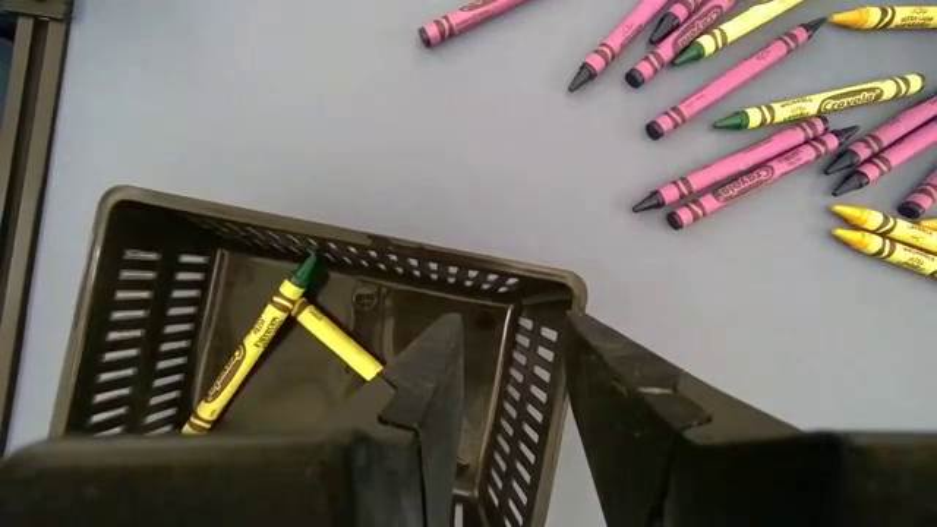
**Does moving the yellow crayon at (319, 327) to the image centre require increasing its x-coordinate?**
yes

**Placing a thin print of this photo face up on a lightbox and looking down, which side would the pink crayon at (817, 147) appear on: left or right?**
right

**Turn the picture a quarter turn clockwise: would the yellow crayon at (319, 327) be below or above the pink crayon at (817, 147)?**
above

